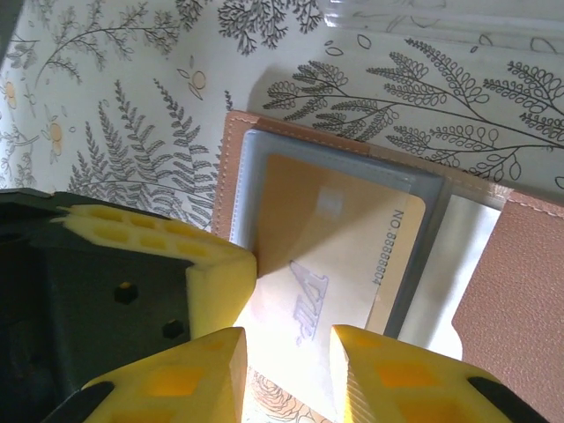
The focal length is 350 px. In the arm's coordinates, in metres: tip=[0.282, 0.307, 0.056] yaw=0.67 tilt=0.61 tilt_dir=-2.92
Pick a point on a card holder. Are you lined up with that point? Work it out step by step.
Card holder: at (508, 322)
Going straight down, the gripper lands at: (331, 303)
Offset right in the picture: about 0.049 m
Offset up in the picture: about 0.003 m
Picture right, in the arm's axes = (cos(yaw), sin(yaw)) = (cos(0.67), sin(0.67)) = (0.784, 0.621)
Picture up, in the arm's axes = (-sin(yaw), cos(yaw)) = (-0.621, 0.784)
Move = offset right * picture right + offset up * picture up = 0.049 * (0.784, 0.621) + 0.003 * (-0.621, 0.784) = (0.037, 0.033) m
New position = tip + move = (0.282, 0.307) + (0.037, 0.033) = (0.319, 0.340) m
Distance to move = sqrt(0.037^2 + 0.033^2) = 0.050 m
Lined up (within 0.02 m)? 0.050 >= 0.02, so no
